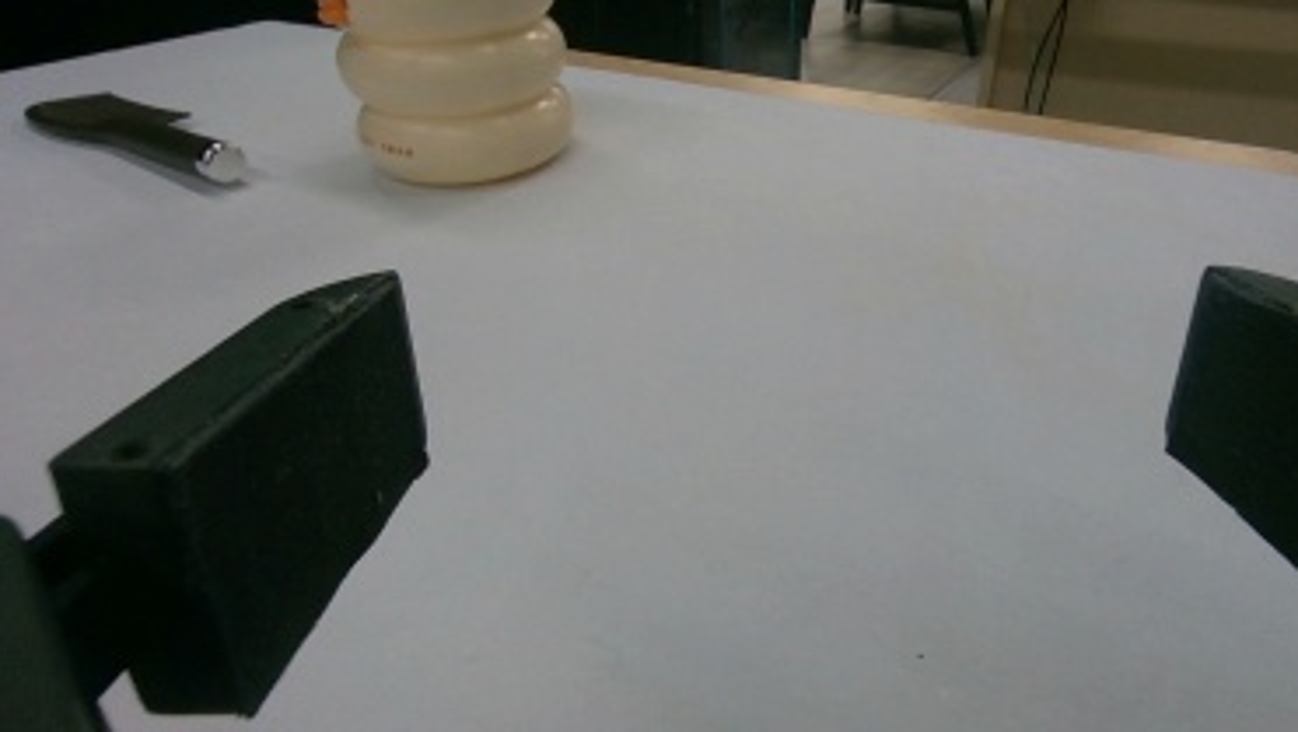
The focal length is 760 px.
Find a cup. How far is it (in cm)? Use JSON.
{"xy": [456, 54], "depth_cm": 32.2}
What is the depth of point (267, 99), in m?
0.475
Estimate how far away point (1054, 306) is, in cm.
26.1
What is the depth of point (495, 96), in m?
0.336
